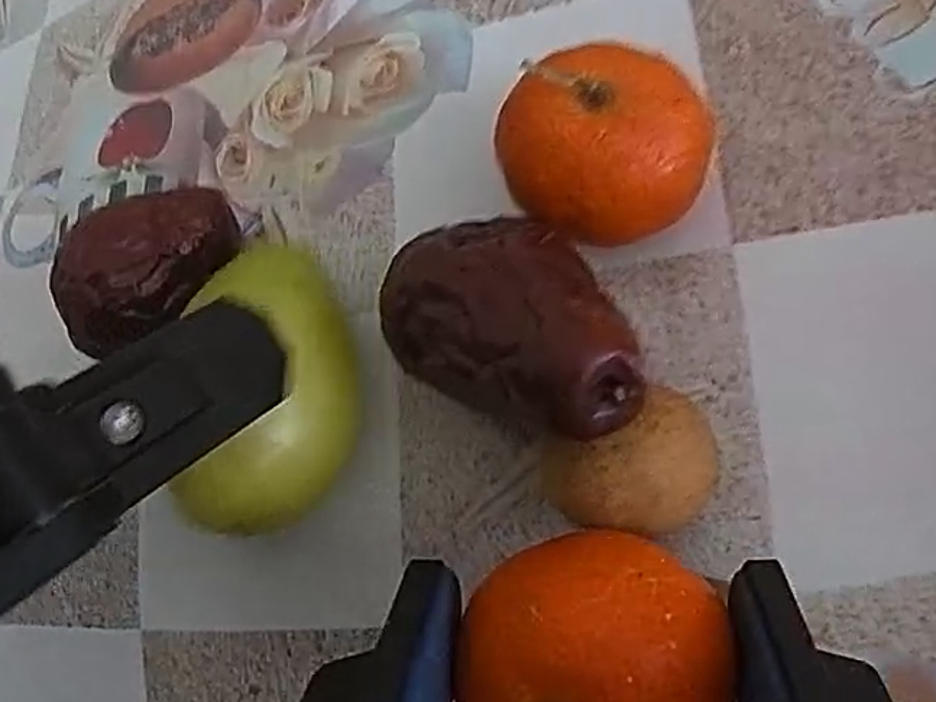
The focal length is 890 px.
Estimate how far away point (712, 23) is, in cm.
16.6
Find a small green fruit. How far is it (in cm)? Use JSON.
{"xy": [255, 484], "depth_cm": 13.3}
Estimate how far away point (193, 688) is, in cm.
16.1
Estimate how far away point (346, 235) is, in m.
0.18
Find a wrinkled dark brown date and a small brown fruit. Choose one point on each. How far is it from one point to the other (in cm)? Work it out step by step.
Wrinkled dark brown date: pixel (496, 313), depth ≈ 12.5 cm
Small brown fruit: pixel (641, 476), depth ≈ 12.8 cm
Difference in the image plane ≈ 3.1 cm
Depth difference = 12.8 - 12.5 = 0.3 cm
Total distance = sqrt(difference in the image plane^2 + depth difference^2) = sqrt(3.1^2 + 0.3^2) = 3.1 cm
